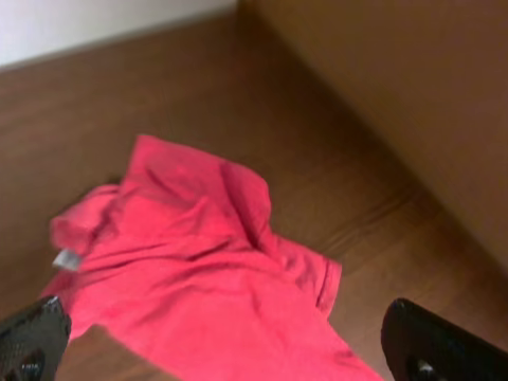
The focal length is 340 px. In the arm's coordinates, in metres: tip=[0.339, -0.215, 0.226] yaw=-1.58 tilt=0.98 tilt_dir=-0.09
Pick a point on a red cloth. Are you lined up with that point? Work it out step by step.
Red cloth: at (210, 294)
Going straight down, the gripper lands at: (192, 368)
Offset right in the image: about 0.012 m
Offset up in the image: about 0.059 m
Image right, in the arm's axes = (cos(yaw), sin(yaw)) = (cos(-1.58), sin(-1.58)) = (-0.009, -1.000)
Image up, in the arm's axes = (-sin(yaw), cos(yaw)) = (1.000, -0.009)
Move = offset right * image right + offset up * image up = 0.012 * (-0.009, -1.000) + 0.059 * (1.000, -0.009) = (0.059, -0.013) m
Target = tip + move = (0.339, -0.215) + (0.059, -0.013) = (0.398, -0.228) m
Length of the move = sqrt(0.059^2 + (-0.013)^2) = 0.060 m
Lined up (within 0.02 m)? 0.060 >= 0.02, so no
